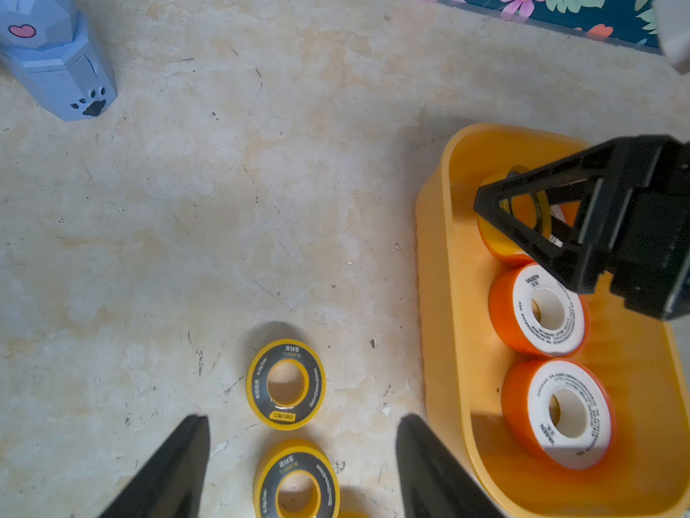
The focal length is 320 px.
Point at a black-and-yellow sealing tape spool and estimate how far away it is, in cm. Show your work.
Position in the image: (292, 457)
Edges: (254, 486), (338, 486)
Size in pixels = 338 - 254 = 84 px
Physical size ≈ 5.3 cm
Depth = focal length · physical size / size in pixels = 320 · 5.3 / 84 = 20.2 cm
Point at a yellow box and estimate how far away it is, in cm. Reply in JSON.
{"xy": [638, 489], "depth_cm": 19.6}
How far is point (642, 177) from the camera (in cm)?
12.6
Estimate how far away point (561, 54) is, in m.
0.388
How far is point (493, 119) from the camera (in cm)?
33.9
